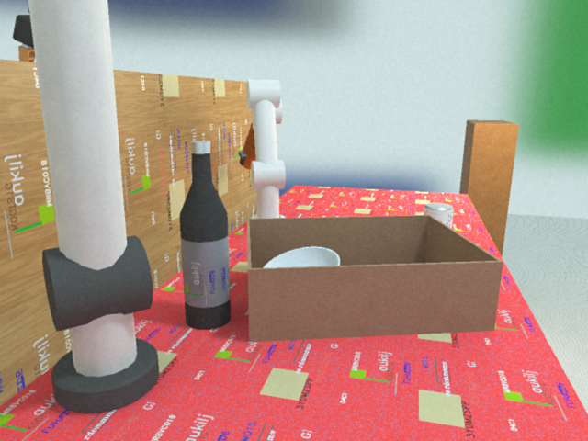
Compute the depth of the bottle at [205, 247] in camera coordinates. 721 millimetres
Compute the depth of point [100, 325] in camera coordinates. 556 millimetres
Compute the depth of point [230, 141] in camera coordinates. 1674 millimetres
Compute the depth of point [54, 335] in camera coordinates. 883 millimetres
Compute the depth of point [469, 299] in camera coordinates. 740 millimetres
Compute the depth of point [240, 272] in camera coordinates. 1005 millimetres
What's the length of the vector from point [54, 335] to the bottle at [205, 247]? 398 millimetres
